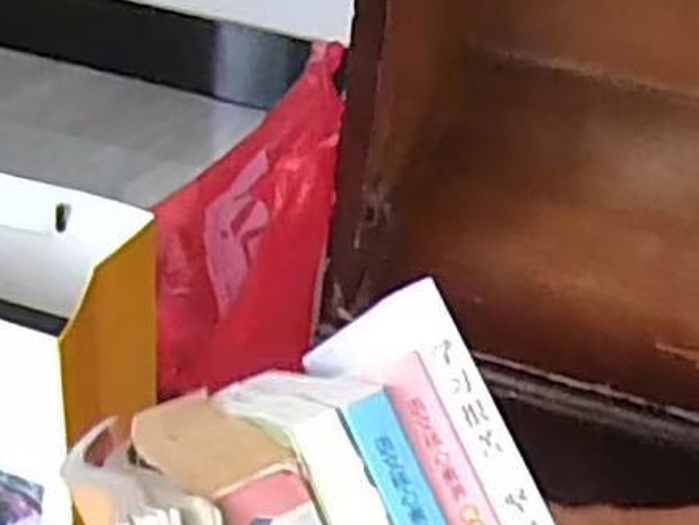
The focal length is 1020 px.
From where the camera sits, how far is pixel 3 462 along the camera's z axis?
49.3cm

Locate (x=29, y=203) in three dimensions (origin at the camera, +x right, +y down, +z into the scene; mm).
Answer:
(-167, -31, 523)

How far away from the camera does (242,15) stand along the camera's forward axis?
1243mm

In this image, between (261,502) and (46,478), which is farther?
(46,478)

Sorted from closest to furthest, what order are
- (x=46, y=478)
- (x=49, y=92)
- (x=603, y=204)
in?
(x=46, y=478) → (x=603, y=204) → (x=49, y=92)

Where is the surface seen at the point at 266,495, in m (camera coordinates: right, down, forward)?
(-0.018, 0.051, 0.226)

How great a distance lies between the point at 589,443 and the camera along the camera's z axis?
0.649m

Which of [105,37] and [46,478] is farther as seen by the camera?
[105,37]

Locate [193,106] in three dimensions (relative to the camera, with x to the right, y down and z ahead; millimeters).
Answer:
(-176, -176, 1135)

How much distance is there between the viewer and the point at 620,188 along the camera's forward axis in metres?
0.831

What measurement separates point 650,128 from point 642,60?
100 millimetres

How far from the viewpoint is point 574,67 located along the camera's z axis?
96.3 centimetres

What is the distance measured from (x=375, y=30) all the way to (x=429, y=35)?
1.80 inches

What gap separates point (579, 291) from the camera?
715 mm

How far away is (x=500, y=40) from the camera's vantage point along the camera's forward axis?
0.913 metres

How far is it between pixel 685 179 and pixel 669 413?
0.275 metres

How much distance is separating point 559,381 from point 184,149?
60.5 cm

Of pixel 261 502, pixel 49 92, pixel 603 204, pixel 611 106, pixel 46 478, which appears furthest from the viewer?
pixel 49 92

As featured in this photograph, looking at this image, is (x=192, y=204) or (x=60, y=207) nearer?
(x=60, y=207)

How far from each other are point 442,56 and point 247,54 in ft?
0.882

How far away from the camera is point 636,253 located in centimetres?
77.1

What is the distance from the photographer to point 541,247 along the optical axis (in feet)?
2.450

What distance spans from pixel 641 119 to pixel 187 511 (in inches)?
31.31
